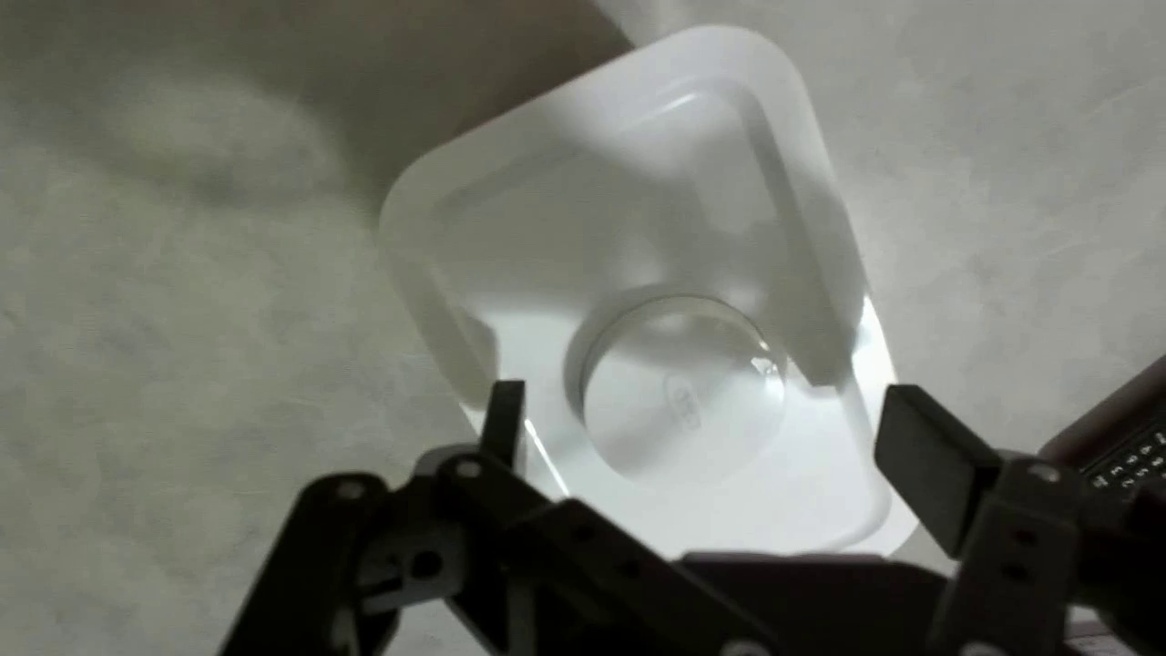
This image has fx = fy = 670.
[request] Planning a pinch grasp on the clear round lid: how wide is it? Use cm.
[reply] about 5.3 cm
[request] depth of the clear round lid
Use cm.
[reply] about 17.4 cm
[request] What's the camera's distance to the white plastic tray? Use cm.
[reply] about 16.4 cm
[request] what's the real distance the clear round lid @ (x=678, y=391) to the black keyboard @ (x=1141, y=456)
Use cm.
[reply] about 34.0 cm
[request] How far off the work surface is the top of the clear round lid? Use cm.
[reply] about 17.0 cm
